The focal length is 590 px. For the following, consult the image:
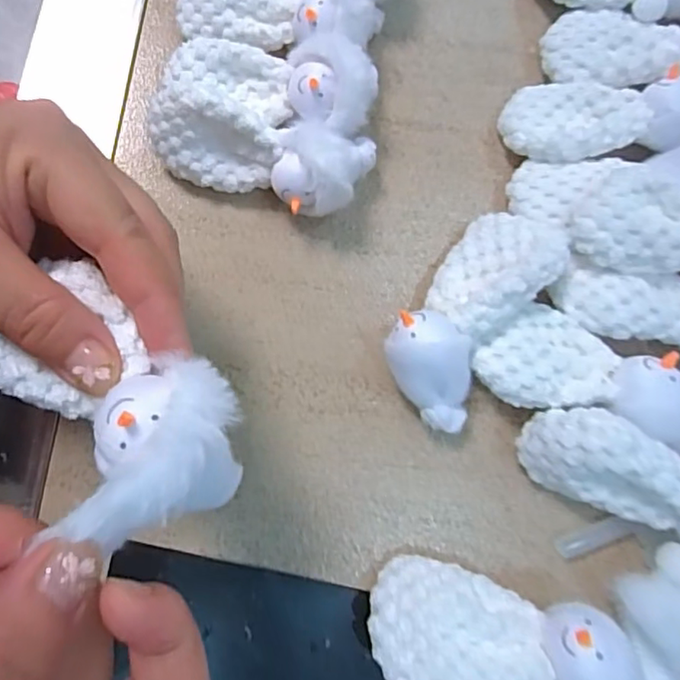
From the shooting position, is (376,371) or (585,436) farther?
(376,371)

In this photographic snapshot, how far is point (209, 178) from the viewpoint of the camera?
9.15 inches

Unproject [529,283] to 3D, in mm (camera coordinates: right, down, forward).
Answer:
(67, -23, 229)

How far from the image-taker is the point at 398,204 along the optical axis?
0.258 meters

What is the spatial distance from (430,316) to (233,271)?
0.082 metres

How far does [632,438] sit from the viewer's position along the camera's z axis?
0.734 ft

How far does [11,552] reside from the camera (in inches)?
5.48

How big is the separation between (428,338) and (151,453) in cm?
11.8

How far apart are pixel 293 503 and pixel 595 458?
107mm

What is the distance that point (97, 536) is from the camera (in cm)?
14.0

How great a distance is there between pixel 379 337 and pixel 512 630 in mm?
107

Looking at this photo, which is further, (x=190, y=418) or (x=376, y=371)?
(x=376, y=371)

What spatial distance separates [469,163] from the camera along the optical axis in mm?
265

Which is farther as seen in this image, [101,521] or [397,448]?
[397,448]

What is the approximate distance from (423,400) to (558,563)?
0.260ft

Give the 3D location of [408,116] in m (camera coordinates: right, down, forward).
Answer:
(0.031, -0.102, 0.262)

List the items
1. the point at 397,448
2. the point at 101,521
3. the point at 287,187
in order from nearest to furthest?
the point at 101,521 → the point at 287,187 → the point at 397,448

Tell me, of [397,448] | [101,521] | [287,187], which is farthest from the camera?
[397,448]

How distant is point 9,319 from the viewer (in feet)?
0.461

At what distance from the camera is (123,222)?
148 millimetres

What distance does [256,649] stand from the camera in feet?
0.765

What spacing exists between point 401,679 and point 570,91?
234mm

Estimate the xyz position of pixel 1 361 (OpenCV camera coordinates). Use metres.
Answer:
(-0.095, 0.006, 0.156)
